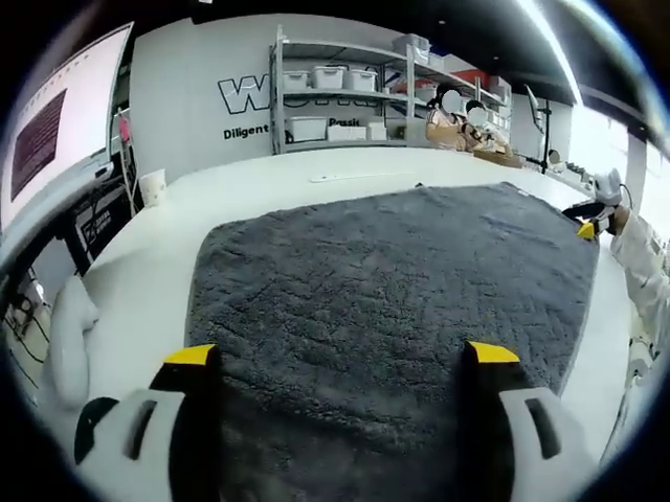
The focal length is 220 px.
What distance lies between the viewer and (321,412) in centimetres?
8.2

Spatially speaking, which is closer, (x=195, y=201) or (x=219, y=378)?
(x=219, y=378)

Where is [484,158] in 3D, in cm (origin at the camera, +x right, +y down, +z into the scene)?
(93.8, -59.9, 110.9)

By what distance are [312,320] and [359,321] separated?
2.9 centimetres

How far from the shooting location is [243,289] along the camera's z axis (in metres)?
0.155

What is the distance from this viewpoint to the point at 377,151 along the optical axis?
898 millimetres

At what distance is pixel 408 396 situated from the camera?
3.44 inches

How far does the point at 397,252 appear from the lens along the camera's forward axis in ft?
0.645

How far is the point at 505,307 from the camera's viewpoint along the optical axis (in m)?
0.129

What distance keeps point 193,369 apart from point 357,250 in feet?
0.528

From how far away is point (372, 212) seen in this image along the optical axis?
27.4 centimetres

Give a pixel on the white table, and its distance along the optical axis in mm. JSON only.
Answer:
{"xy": [262, 183], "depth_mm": 447}

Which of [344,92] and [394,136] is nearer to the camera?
[344,92]

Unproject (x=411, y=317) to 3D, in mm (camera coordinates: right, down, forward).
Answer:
(47, 42, 132)

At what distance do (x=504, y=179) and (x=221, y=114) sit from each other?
2.646 meters

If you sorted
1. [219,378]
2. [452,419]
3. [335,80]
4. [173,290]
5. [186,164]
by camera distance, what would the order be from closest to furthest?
[452,419], [219,378], [173,290], [335,80], [186,164]

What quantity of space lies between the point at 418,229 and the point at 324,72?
2.183 m

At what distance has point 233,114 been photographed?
1.960 meters
